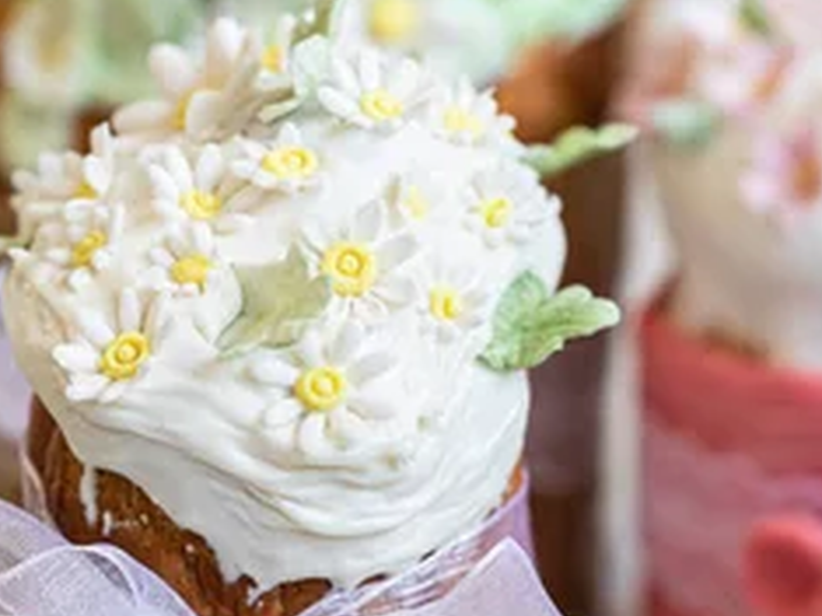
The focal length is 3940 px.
**Compute the depth of the kulich with white icing at column 292, row 299 in camera coordinates. No need to be exact. Answer in a sentence.**
The camera is separated from the kulich with white icing at column 292, row 299 by 60 cm.

**Of point column 554, row 456 and point column 267, row 127, which has the smaller depth? Answer in a sentence.**
Looking at point column 554, row 456 and point column 267, row 127, what sits nearer the lens is point column 267, row 127.

**What distance is point column 187, row 582 from the camera at? No need to be exact. Tell me briefly.**
Point column 187, row 582 is at a depth of 62 cm.

